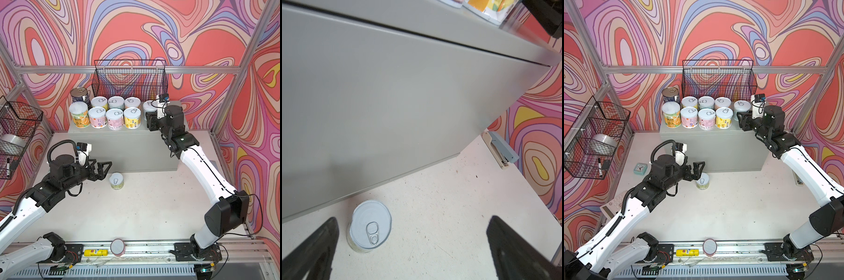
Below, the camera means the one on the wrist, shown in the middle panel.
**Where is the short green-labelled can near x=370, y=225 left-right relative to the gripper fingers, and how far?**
7.3 centimeters to the left

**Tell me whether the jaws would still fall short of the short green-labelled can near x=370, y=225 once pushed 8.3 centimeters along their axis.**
yes

